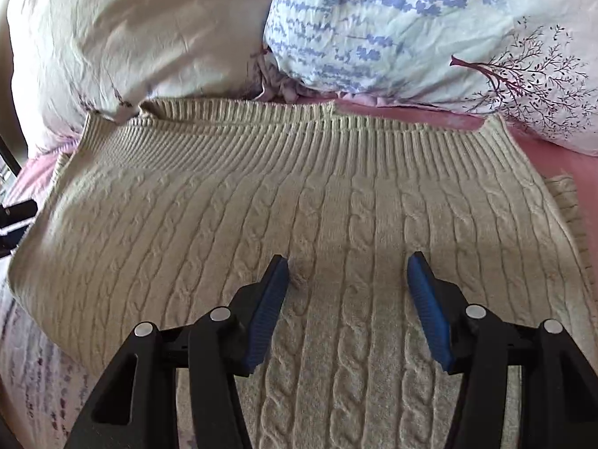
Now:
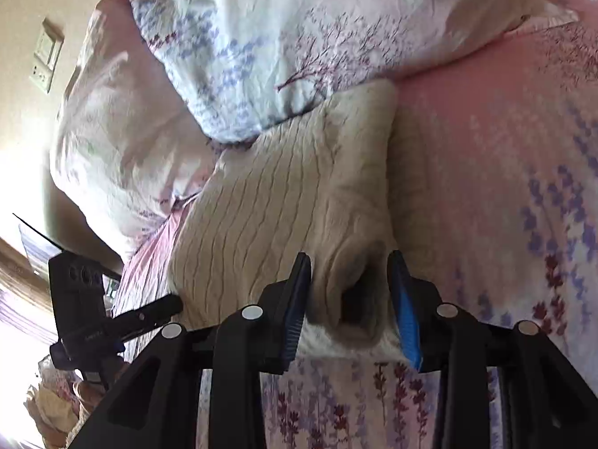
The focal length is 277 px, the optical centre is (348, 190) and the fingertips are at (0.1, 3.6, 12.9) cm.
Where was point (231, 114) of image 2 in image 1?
[350, 40]
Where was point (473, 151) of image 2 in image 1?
out of view
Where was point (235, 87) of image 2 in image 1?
[399, 13]
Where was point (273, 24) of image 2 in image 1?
[521, 0]
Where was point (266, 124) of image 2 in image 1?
[381, 87]
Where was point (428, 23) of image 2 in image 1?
out of view
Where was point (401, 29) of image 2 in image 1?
[595, 110]
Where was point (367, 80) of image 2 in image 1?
[531, 125]
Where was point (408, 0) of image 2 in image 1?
out of view
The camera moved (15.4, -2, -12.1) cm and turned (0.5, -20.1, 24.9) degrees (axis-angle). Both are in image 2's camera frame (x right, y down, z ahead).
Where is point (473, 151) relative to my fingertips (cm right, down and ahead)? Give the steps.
Same point in image 1: out of view, so can't triangulate
Depth by eye ≈ 18.3 cm
Right of the camera ≈ 9.0 cm
Down from the camera ≈ -2.8 cm
From the fingertips = (right, down, depth) − fingertips = (9.0, -2.8, 18.3) − (0.1, 3.6, 12.9) = (8.9, -6.4, 5.4) cm
Between the fingers? no
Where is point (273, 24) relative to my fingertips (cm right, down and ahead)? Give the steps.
Same point in image 1: (521, 0)
Lens distortion: too large to triangulate
Depth by eye ≈ 20.9 cm
Right of the camera ≈ -6.7 cm
Down from the camera ≈ -14.9 cm
From the fingertips = (right, down, depth) − fingertips = (-6.7, -14.9, 20.9) − (0.1, 3.6, 12.9) = (-6.8, -18.5, 8.0) cm
Between the fingers? no
